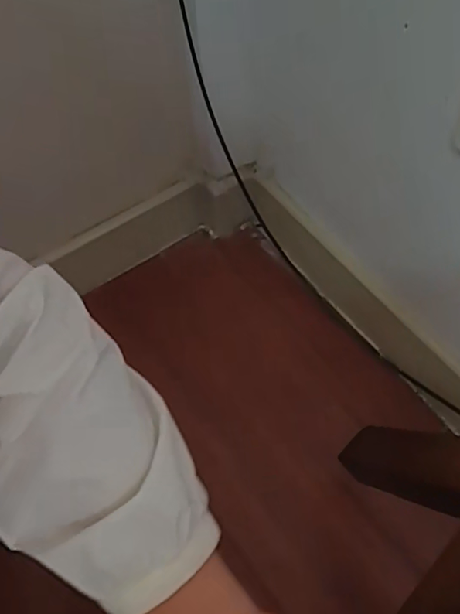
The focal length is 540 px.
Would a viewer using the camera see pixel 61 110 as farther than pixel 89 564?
Yes

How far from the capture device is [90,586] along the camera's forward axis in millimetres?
275

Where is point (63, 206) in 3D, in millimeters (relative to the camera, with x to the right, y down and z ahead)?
(-214, -130, 724)

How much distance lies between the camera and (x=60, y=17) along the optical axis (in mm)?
415

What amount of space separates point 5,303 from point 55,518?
4.48 inches

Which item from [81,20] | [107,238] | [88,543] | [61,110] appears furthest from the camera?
[107,238]

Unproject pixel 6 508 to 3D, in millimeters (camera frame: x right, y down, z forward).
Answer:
(-116, 105, 287)

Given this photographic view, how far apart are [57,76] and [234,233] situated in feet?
1.045

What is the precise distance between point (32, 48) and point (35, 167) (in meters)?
0.200

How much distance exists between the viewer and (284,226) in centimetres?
67.5

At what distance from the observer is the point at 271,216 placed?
2.220 feet

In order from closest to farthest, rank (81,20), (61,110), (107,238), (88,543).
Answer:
(88,543)
(81,20)
(61,110)
(107,238)

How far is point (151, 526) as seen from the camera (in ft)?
0.901

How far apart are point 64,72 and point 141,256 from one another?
0.274m

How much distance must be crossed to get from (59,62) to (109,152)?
14.5cm

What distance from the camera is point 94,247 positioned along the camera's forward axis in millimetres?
686

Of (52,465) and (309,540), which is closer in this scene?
(52,465)

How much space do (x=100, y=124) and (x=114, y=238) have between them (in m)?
0.152

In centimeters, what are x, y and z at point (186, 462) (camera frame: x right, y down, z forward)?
(-2.5, 9.1, 31.3)

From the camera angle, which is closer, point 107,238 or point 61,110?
point 61,110

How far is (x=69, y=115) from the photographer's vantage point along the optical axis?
570mm

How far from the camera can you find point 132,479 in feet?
0.918

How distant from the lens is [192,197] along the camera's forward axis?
2.358 ft
